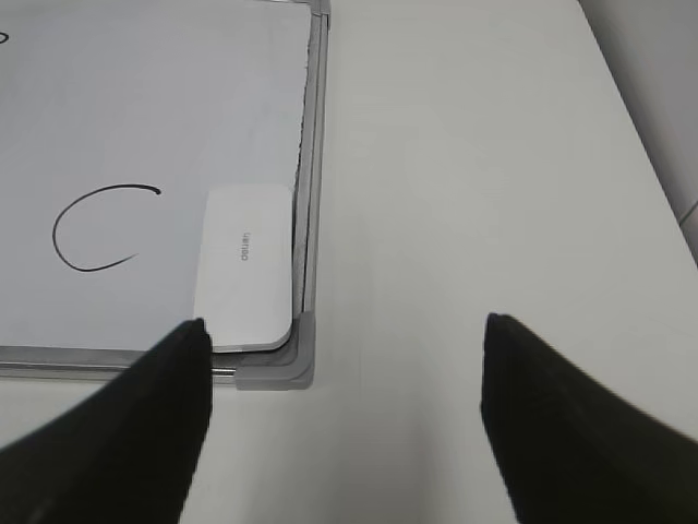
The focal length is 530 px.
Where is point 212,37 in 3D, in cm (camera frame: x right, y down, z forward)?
(-14.3, -20.9, 55.1)

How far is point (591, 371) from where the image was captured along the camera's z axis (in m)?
0.362

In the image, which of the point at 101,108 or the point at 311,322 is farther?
the point at 101,108

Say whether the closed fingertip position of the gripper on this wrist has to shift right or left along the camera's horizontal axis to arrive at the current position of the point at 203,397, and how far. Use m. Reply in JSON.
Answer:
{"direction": "left", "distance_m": 0.030}

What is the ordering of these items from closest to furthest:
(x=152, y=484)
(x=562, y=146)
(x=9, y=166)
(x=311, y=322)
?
1. (x=152, y=484)
2. (x=311, y=322)
3. (x=9, y=166)
4. (x=562, y=146)

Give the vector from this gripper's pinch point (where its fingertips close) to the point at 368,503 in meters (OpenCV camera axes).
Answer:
(0.011, 0.124, 0.187)

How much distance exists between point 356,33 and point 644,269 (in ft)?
1.206

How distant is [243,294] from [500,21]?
1.482ft

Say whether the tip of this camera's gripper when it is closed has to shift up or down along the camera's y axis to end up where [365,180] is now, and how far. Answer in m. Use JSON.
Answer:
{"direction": "up", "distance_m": 0.078}

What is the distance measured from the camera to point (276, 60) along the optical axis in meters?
0.534

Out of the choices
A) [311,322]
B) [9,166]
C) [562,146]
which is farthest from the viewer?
[562,146]

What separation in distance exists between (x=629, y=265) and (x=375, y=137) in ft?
0.769

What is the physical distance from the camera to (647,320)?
1.273ft

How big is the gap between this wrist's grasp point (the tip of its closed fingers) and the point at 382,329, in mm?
256

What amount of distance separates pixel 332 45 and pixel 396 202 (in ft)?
0.719

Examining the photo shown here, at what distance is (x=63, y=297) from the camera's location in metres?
0.367

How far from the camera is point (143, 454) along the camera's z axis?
0.268ft

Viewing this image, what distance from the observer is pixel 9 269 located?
0.378 metres

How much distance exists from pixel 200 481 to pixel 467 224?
0.872 ft

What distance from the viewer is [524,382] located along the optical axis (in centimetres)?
9.9

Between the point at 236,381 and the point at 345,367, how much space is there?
7.1 centimetres

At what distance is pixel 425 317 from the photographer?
0.381 metres

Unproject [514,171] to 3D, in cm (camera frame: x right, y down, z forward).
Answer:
(14.2, -6.1, 46.9)

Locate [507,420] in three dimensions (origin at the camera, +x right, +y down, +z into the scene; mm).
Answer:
(31, 36, 108)

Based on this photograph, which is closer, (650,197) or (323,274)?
(323,274)

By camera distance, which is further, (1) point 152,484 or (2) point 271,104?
(2) point 271,104

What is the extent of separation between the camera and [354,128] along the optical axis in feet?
1.611
